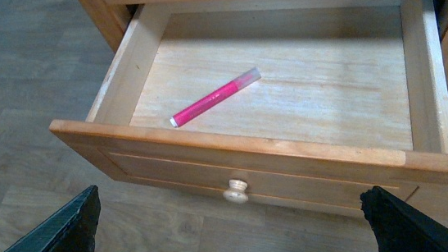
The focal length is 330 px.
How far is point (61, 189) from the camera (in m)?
0.78
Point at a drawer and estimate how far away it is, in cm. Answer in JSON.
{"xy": [265, 150], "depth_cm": 25.5}
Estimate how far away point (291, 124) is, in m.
0.37
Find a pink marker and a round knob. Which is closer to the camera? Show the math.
Pink marker: at (214, 97), depth: about 40.7 cm
Round knob: at (237, 190), depth: about 31.3 cm
Compare the depths: 31.3 < 40.7
Closer to the camera: round knob
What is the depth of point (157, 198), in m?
0.70
